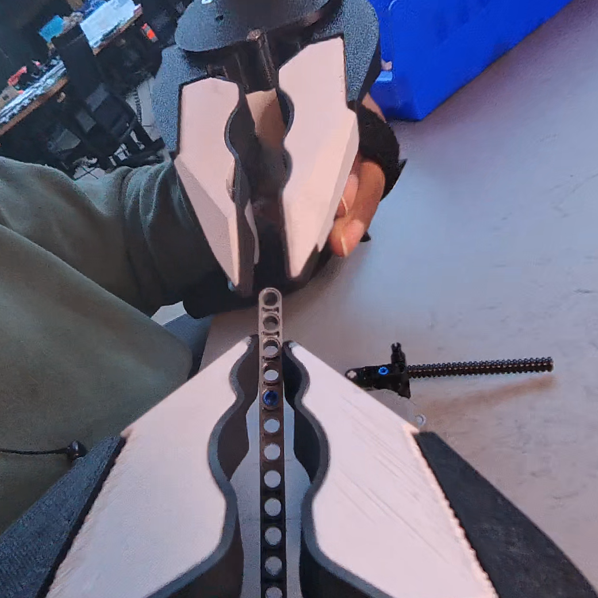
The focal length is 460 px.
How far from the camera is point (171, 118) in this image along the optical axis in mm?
202

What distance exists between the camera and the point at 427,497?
7.7cm

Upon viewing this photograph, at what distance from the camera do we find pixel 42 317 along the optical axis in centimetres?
31.8

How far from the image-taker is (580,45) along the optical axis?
456 mm

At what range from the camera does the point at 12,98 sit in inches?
146.08

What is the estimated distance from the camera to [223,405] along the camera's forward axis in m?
0.101

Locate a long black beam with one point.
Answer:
(271, 479)

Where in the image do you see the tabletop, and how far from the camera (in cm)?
[560,467], 19.2 cm

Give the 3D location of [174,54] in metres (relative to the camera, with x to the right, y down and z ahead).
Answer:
(-0.056, -0.103, 0.227)

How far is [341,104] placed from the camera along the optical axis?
179mm

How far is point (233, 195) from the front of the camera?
0.571 feet

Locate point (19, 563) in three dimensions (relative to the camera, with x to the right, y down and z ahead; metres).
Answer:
(-0.042, 0.040, 0.061)
